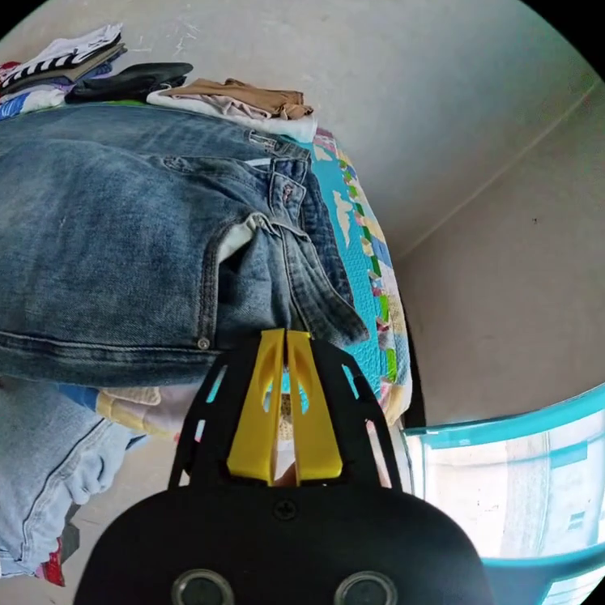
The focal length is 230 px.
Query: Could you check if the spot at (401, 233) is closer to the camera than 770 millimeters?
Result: no
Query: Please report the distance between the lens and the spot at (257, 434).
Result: about 63 millimeters
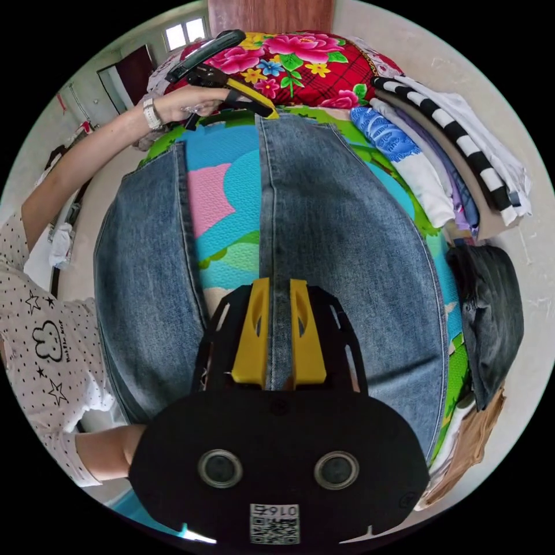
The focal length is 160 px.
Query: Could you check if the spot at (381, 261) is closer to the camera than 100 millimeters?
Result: no
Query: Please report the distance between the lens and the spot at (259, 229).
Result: about 205 millimeters
